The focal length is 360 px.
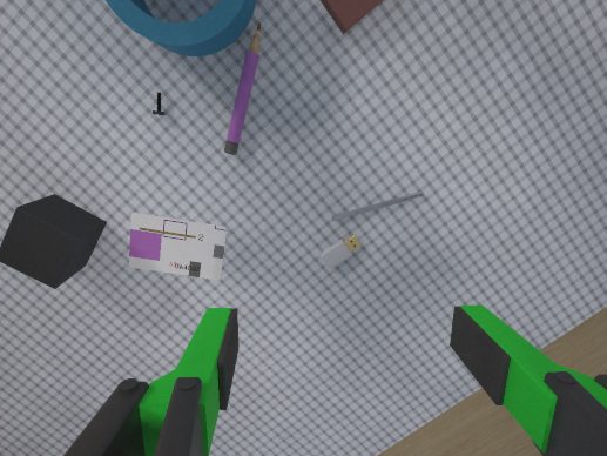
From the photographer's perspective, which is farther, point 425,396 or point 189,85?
point 425,396

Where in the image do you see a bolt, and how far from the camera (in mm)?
[159, 106], 292 mm

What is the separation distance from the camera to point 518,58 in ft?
0.992

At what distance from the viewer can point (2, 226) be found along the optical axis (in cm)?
32.0

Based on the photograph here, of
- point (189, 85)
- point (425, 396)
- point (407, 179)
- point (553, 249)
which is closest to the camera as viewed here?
point (189, 85)

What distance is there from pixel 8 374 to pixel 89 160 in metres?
0.246

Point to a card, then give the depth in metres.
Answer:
(176, 246), 0.334 metres

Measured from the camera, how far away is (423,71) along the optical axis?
0.988 ft

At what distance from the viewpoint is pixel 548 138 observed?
1.061 feet

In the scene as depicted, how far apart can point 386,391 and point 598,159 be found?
0.980 feet

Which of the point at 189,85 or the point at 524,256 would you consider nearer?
the point at 189,85

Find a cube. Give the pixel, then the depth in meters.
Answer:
(49, 240), 0.276 meters

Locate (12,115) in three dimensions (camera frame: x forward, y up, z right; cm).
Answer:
(29.3, 9.3, -24.2)

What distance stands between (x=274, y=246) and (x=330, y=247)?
5.2 cm

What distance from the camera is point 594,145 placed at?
327mm

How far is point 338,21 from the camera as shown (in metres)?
0.276

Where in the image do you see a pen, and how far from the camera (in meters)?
[243,94], 0.289 meters

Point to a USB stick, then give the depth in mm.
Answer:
(339, 250), 336 mm

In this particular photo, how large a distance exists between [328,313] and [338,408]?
0.117m

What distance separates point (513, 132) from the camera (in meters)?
0.320

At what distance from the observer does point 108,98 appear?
0.294 m

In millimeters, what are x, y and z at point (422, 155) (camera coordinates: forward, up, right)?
(322, 63, 103)
